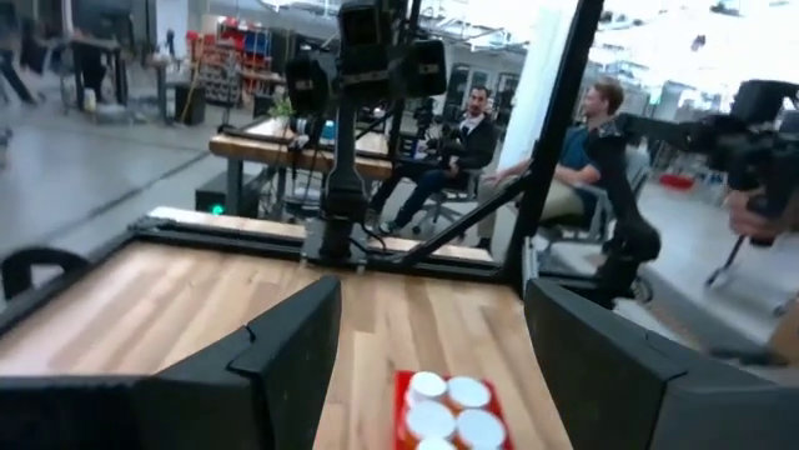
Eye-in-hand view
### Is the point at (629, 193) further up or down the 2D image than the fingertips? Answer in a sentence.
The point at (629, 193) is further up in the 2D image.

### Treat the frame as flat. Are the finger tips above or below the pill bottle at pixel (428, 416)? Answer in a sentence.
In the frame, the finger tips are above the pill bottle at pixel (428, 416).

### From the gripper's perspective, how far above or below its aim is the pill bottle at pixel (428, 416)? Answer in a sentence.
It's 0.239m down.

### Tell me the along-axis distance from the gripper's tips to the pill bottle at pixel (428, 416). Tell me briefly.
Roughly 0.198m ahead of the tips.

